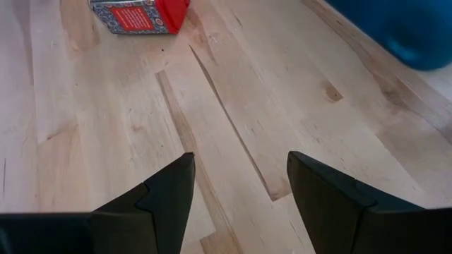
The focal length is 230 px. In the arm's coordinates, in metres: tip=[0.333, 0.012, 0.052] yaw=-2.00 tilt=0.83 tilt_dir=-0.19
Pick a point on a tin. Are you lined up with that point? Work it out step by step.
Tin: at (141, 16)
Spot straight below the gripper: (261, 188)
Error right in the image ≈ -0.100 m
Error up in the image ≈ 0.162 m
Image right, in the arm's axes = (cos(yaw), sin(yaw)) = (cos(-2.00), sin(-2.00)) = (-0.416, -0.909)
Image up, in the arm's axes = (-sin(yaw), cos(yaw)) = (0.909, -0.416)
Move = error right × image right + error up × image up = -0.100 × (-0.416, -0.909) + 0.162 × (0.909, -0.416) = (0.189, 0.024) m
New position = tip + move = (0.333, 0.012) + (0.189, 0.024) = (0.522, 0.036) m
Distance to move = √(0.189² + 0.024²) = 0.191 m
Lined up (within 0.02 m)? 0.191 ≥ 0.02, so no
